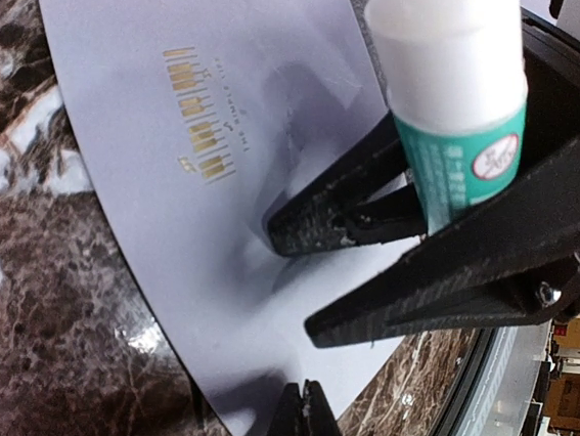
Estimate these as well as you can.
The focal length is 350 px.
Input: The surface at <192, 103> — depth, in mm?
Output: It's 78 millimeters away.
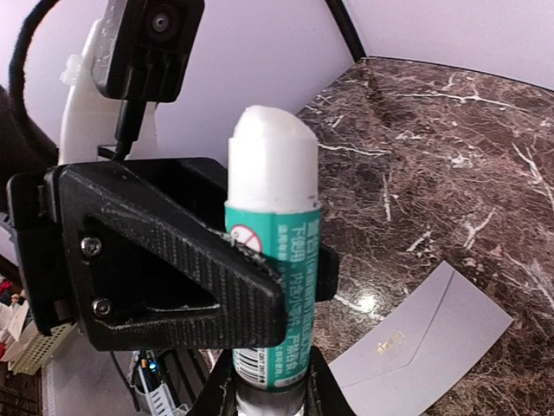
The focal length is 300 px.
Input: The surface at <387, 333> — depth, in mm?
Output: It's 286 millimeters away.
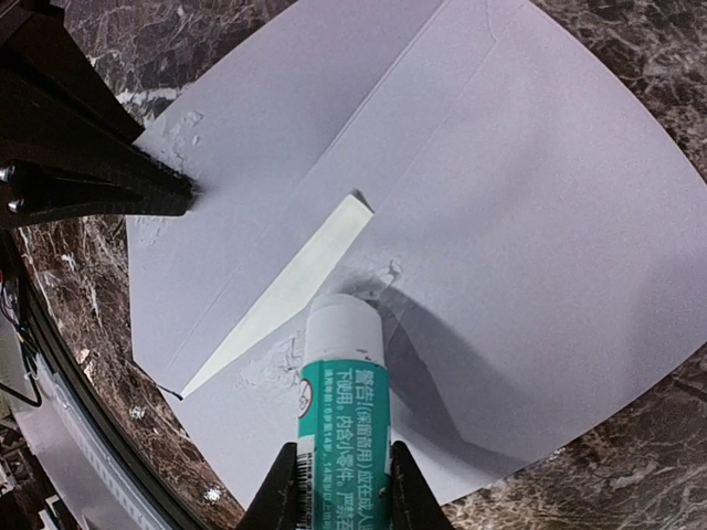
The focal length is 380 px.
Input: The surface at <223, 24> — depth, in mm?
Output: It's 122 millimeters away.
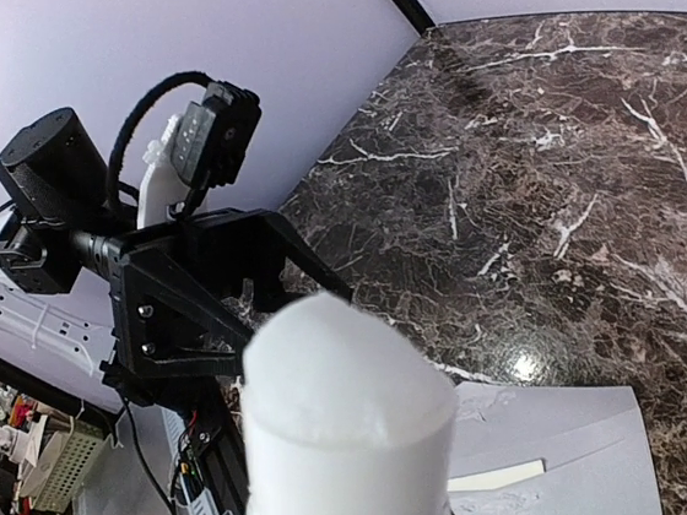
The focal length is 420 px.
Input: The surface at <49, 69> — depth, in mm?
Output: It's 481 millimeters away.
